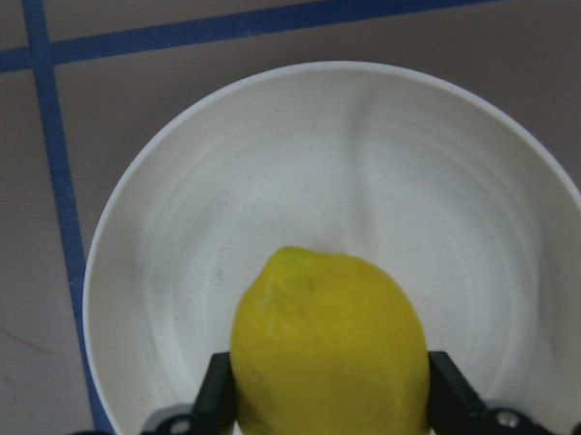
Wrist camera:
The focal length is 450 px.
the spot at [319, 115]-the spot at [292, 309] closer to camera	spot at [292, 309]
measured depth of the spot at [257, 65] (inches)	7.3
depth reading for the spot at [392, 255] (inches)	7.3
